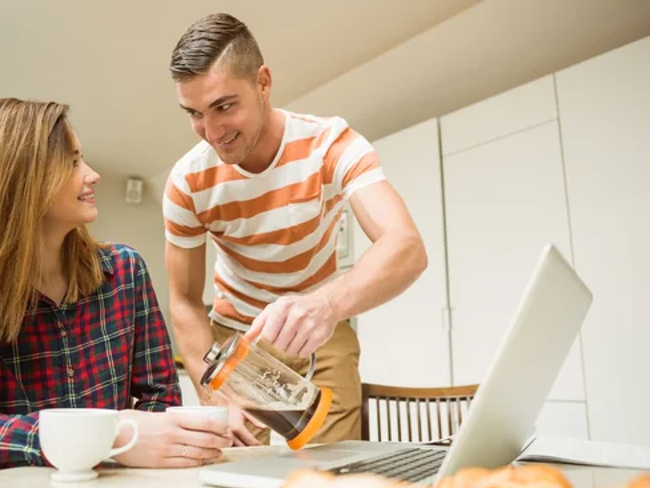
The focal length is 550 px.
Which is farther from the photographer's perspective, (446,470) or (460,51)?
(460,51)

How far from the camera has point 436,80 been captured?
2.54 m

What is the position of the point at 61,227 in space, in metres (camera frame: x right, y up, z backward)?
(-0.48, 0.03, -0.98)

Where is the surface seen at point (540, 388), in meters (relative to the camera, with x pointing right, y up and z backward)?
(0.22, -0.15, -0.58)

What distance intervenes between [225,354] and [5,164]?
576mm

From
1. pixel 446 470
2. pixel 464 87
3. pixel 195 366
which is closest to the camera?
pixel 446 470

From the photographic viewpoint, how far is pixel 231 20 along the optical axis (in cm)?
119

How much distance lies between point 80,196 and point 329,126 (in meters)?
0.58

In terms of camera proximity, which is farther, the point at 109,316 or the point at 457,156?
the point at 457,156

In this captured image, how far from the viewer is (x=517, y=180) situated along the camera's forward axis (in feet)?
7.28

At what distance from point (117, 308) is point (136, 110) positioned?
231 centimetres

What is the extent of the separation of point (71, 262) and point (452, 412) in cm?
86

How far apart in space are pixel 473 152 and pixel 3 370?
2.01m

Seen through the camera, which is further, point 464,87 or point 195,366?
point 464,87

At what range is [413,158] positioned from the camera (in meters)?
2.62

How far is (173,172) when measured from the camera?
129cm

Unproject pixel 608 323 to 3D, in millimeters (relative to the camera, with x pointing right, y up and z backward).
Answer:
(935, -263, -1885)

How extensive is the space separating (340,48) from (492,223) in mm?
1009

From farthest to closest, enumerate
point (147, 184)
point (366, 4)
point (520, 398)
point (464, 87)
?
point (147, 184), point (464, 87), point (366, 4), point (520, 398)

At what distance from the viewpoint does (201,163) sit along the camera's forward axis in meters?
1.27

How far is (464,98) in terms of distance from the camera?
2632 millimetres

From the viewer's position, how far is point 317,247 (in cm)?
132

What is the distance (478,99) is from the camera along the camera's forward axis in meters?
2.64
